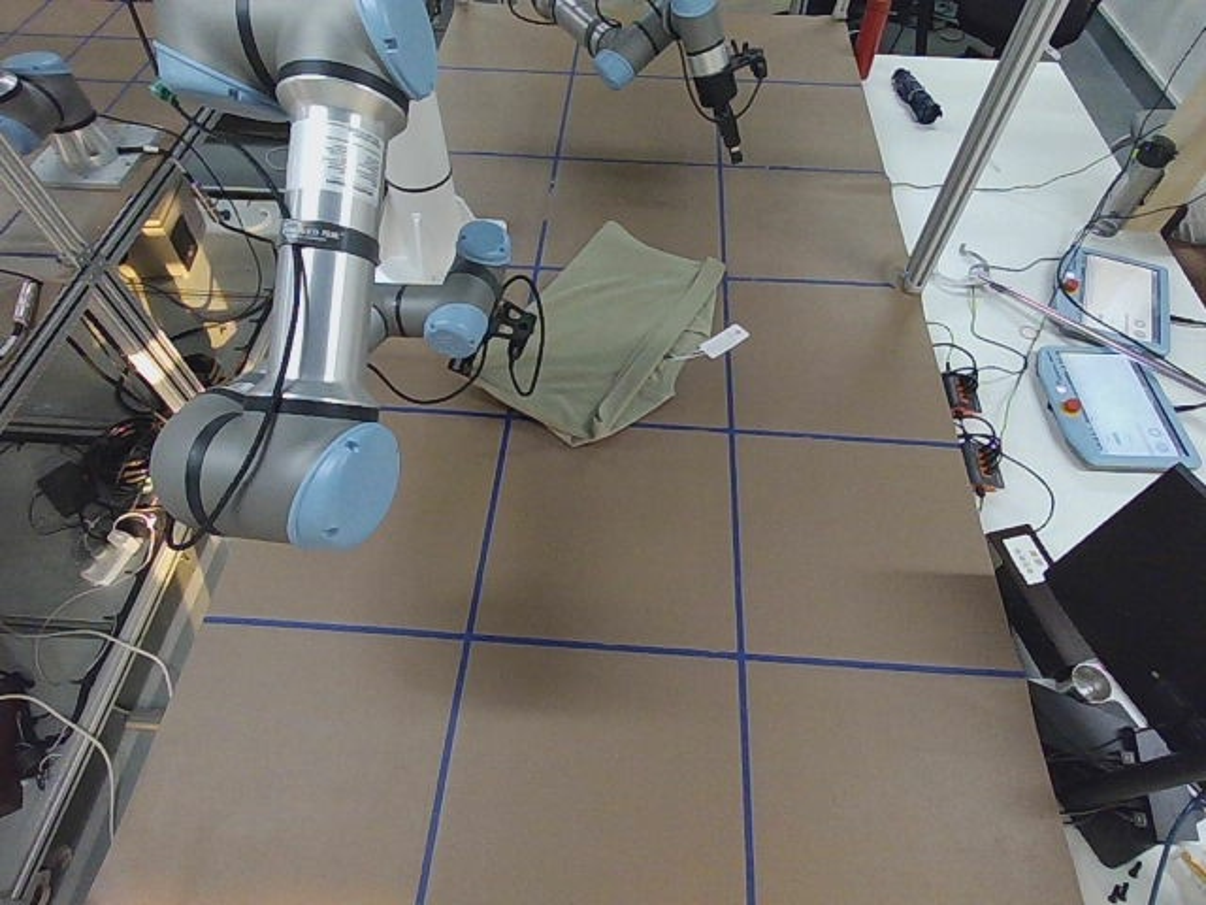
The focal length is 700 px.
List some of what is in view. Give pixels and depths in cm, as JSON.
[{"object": "dark blue folded cloth", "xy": [920, 102], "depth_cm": 198.2}, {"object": "grey water bottle", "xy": [1152, 157], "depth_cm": 157.0}, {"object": "aluminium frame post", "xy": [1035, 31], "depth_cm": 101.5}, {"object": "white power strip", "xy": [114, 551], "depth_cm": 184.8}, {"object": "metal cane rod", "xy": [984, 276], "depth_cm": 162.2}]
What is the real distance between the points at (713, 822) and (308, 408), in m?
0.707
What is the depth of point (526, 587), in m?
1.064
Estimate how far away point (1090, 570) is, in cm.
94.0
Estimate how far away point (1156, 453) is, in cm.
129.2
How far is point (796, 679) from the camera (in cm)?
98.4
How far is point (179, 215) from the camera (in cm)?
242.9
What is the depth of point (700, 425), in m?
1.242
